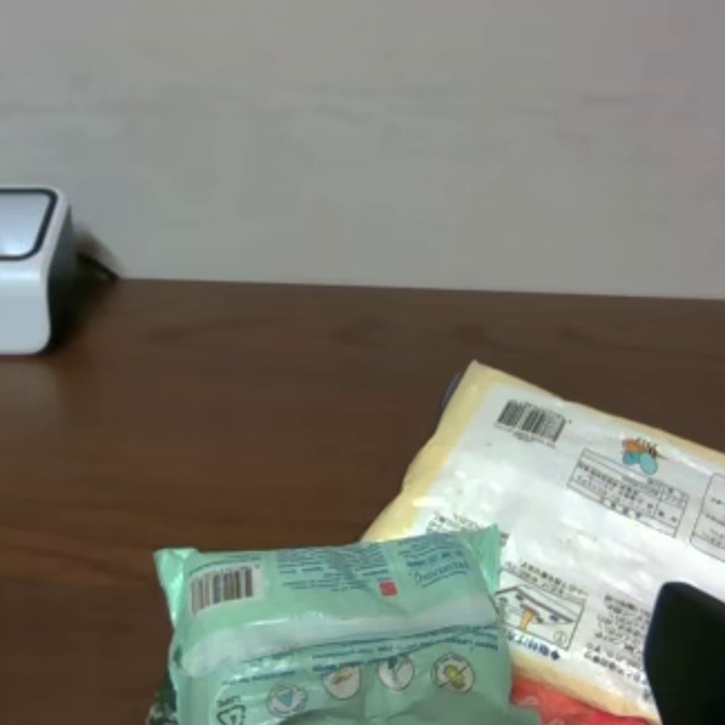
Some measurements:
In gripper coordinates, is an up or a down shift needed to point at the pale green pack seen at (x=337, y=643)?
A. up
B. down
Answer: B. down
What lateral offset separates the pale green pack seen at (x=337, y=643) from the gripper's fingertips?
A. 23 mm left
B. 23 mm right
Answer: B. 23 mm right
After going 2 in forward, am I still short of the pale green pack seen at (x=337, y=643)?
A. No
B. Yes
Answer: B. Yes
